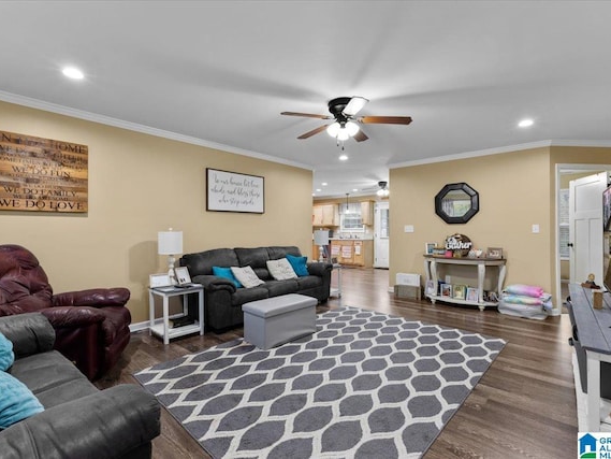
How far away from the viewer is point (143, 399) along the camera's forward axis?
1078 mm

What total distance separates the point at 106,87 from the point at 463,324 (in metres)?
4.62

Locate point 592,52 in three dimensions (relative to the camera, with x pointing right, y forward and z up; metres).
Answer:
(2.00, 2.25, 1.23)

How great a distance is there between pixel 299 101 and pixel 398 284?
3.79 metres

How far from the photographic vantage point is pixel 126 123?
369 centimetres

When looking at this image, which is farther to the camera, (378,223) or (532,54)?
(378,223)

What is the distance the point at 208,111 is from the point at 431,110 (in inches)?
91.4

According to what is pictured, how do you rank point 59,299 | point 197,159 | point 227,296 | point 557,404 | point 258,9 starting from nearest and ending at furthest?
point 258,9
point 557,404
point 59,299
point 227,296
point 197,159

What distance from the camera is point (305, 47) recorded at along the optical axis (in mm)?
2197

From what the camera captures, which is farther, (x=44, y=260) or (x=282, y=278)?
(x=282, y=278)

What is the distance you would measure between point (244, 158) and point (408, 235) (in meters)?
3.21

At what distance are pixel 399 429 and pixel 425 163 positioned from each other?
4655mm

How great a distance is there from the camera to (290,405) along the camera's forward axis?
2.19 meters

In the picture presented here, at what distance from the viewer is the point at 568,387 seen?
7.98ft

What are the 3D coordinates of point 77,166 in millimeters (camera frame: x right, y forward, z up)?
(-2399, 3347, 667)

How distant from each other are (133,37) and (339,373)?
289cm

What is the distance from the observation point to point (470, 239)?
5176 mm

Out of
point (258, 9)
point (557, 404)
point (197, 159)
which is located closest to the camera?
point (258, 9)

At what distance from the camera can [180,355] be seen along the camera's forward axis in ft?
10.1

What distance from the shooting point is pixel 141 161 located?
3866 mm

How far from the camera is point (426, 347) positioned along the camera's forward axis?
3.21 metres

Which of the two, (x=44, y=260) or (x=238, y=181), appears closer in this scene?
(x=44, y=260)

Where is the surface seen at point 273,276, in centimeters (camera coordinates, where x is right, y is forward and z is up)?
(-48, 475, -70)
